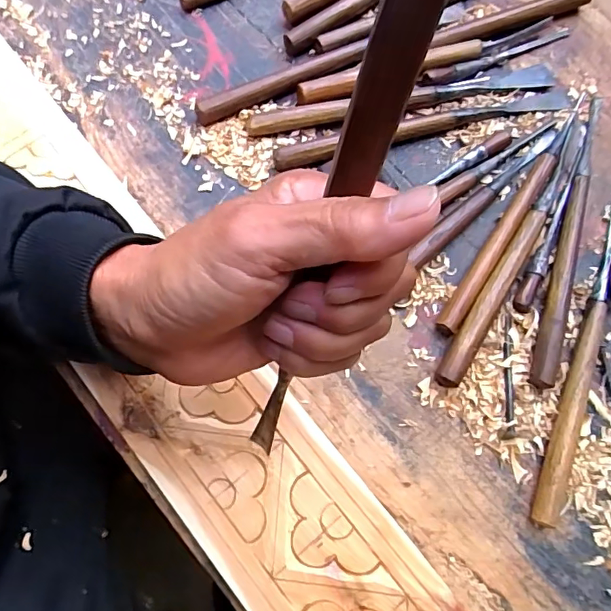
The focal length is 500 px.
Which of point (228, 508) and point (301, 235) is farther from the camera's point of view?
point (228, 508)

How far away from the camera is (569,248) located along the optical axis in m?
0.371

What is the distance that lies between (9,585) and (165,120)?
365 millimetres

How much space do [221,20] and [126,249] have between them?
1.065 feet

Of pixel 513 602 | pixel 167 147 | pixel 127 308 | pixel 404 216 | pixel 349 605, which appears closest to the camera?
pixel 404 216

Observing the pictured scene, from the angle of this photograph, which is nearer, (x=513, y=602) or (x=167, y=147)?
(x=513, y=602)

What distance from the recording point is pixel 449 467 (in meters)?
0.338

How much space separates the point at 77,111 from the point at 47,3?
12.0cm

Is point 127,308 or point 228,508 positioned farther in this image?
point 228,508

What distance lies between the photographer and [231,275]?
17.6 cm

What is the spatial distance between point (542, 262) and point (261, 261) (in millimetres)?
277

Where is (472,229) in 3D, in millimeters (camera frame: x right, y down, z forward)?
(130, -60, 389)

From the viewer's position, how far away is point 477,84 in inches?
16.50

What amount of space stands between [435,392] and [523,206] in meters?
0.160

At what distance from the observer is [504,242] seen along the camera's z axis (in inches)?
14.69

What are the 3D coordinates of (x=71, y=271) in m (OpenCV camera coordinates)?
(-0.110, -0.016, 0.236)

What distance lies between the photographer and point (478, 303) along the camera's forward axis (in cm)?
35.7

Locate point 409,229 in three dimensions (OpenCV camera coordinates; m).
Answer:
(0.033, -0.024, 0.159)

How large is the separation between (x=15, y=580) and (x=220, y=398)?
0.208 metres

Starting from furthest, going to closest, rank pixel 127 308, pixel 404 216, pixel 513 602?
1. pixel 513 602
2. pixel 127 308
3. pixel 404 216

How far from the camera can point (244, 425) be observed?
0.313m

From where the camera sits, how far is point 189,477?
1.006 ft

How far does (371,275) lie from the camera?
0.596ft
